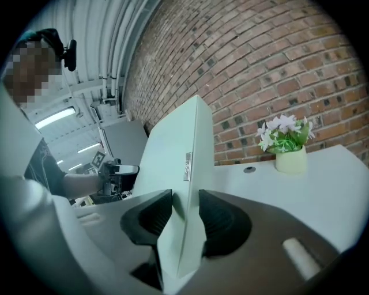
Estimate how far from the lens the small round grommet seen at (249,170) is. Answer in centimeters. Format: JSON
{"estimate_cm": 34.4}
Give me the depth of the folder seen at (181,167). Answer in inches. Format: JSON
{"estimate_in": 4.8}
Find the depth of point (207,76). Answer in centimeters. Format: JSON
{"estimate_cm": 40.9}
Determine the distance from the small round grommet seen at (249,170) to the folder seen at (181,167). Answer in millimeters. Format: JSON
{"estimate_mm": 387}
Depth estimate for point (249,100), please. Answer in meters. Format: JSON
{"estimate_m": 0.322}
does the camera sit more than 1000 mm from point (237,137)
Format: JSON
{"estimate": false}
